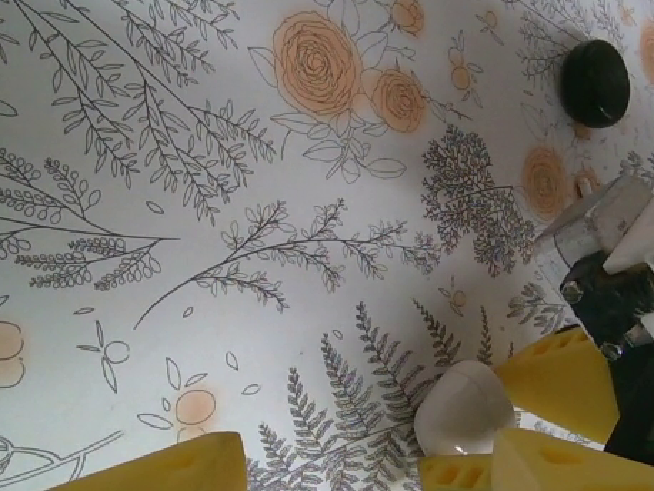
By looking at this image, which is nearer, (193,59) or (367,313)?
(193,59)

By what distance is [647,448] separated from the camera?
15.1cm

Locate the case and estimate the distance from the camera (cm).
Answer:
(594, 82), 29.0 cm

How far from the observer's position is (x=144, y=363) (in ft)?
0.553

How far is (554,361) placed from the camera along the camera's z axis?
8.94 inches

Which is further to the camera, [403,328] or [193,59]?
[403,328]

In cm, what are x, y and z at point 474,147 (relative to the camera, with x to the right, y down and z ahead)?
(7.0, -4.6, 26.0)

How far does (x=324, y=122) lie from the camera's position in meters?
0.212

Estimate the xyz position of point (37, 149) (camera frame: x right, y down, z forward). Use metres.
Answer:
(-0.079, -0.026, 0.156)

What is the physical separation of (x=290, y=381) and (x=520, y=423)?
0.134 m

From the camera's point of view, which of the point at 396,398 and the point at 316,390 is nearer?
the point at 316,390

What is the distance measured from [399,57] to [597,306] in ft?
0.451

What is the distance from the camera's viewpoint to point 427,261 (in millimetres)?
238

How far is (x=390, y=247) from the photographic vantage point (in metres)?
0.226

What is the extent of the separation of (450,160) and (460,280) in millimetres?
54

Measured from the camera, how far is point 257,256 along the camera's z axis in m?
0.192

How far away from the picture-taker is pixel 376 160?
0.738ft

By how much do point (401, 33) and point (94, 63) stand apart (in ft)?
0.420
